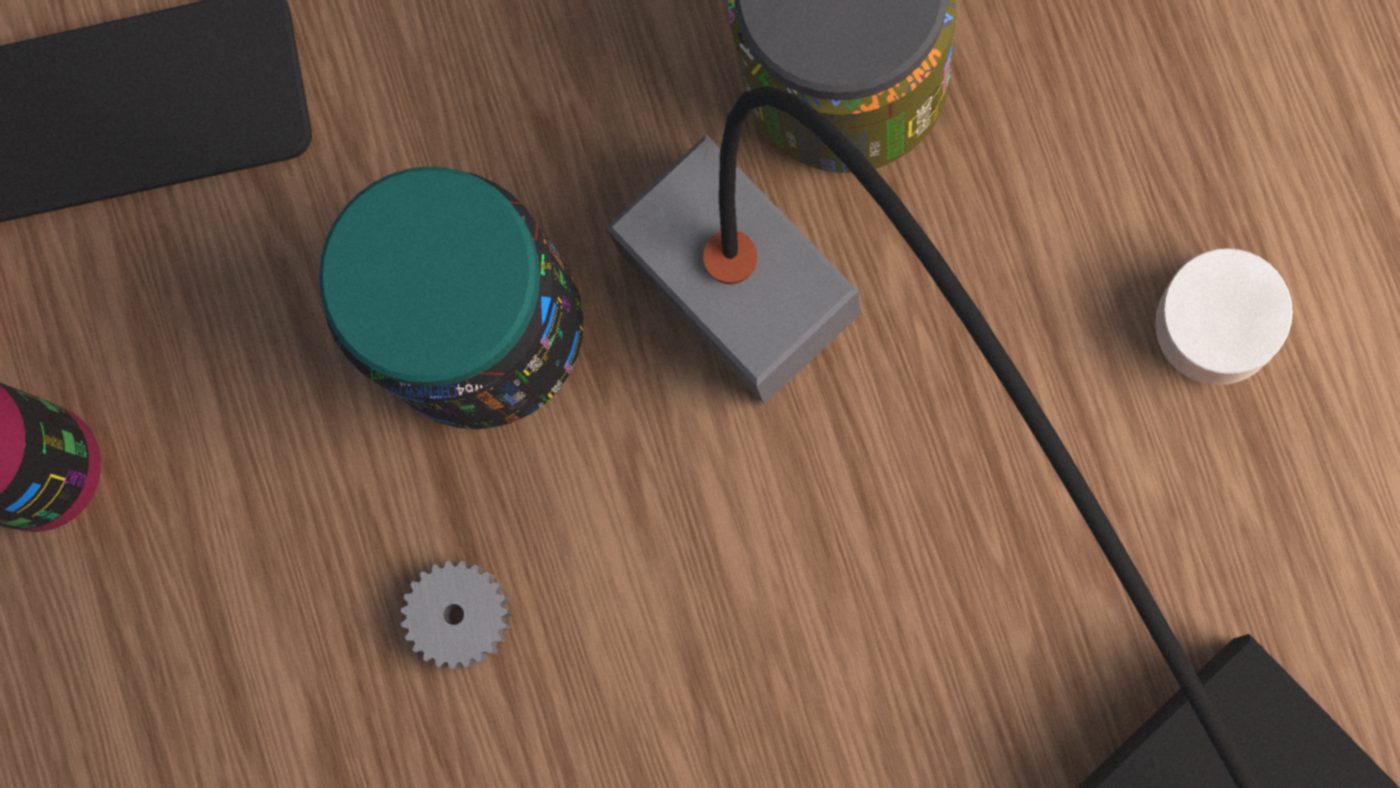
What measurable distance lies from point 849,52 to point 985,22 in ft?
0.452

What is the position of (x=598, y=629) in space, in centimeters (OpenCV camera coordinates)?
(-4.0, 9.3, 95.8)

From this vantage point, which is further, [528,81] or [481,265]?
[528,81]

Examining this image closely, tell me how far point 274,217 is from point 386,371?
0.159 meters

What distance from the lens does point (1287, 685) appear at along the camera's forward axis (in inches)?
34.88

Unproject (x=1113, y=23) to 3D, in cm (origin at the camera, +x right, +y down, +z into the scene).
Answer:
(16.7, -15.0, 97.5)

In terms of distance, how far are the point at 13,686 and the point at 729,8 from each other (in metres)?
0.397

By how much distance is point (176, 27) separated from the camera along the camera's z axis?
0.999m

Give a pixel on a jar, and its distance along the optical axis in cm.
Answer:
(451,297), 86.2 cm

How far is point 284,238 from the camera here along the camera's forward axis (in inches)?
39.01

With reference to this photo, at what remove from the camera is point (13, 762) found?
969 millimetres

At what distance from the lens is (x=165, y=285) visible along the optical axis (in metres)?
0.992

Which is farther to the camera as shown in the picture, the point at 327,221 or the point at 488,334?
the point at 327,221

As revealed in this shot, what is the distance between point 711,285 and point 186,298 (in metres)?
0.227

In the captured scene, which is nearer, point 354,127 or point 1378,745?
point 1378,745

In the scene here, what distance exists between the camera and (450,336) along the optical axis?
860mm

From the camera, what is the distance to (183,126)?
3.256 feet

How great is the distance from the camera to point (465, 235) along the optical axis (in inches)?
34.06
